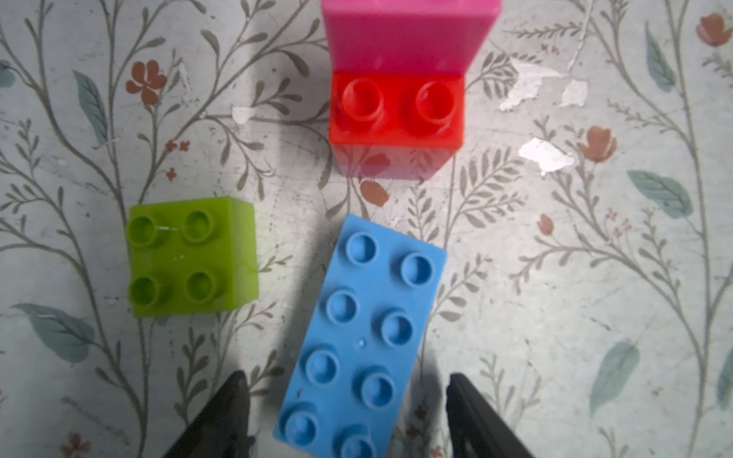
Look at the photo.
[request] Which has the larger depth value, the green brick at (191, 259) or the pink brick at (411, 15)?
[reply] The green brick is further.
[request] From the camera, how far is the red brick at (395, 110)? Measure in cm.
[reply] Depth: 7.0 cm.
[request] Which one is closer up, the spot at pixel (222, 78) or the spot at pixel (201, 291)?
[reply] That's the spot at pixel (201, 291).
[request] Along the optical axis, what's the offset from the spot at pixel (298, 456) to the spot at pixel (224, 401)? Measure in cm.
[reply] Approximately -2.7 cm.
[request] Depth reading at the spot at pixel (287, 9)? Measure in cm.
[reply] I'd say 11.1 cm.
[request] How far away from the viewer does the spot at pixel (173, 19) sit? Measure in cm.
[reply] The spot at pixel (173, 19) sits about 11.1 cm away.
